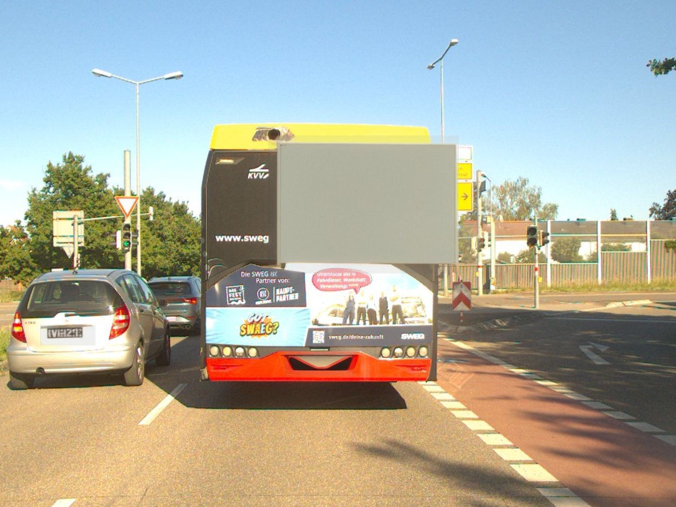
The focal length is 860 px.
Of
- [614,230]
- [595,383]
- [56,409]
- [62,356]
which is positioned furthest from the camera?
[614,230]

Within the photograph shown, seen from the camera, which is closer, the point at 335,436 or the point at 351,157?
the point at 335,436

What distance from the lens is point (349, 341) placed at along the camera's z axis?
9.01m

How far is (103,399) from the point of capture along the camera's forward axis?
35.7 feet

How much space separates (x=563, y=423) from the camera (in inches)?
352

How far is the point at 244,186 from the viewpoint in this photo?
29.7 ft

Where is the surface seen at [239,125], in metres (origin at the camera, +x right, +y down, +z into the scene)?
(-1.05, -1.29, 9.15)

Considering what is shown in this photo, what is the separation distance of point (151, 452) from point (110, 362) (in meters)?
4.18

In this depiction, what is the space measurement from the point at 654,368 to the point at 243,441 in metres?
8.92

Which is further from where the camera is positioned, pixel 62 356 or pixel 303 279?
pixel 62 356

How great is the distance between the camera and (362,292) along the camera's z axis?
9.06 meters

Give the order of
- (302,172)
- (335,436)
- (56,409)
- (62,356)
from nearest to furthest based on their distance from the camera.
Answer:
(335,436) → (302,172) → (56,409) → (62,356)

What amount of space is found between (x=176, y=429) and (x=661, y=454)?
450 cm

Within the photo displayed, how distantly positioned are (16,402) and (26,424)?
5.75 feet

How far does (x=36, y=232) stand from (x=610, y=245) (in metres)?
50.4

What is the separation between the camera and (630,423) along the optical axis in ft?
29.6

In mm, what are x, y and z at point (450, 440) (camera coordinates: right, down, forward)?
(1064, 1682, 8127)

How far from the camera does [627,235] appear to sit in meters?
66.4

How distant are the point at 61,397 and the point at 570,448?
6506mm

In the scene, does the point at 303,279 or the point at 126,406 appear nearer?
the point at 303,279

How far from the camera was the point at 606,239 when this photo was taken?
7868 centimetres

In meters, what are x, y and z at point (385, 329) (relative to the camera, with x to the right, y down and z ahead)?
(0.50, 0.77, 9.06)

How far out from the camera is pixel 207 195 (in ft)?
29.7
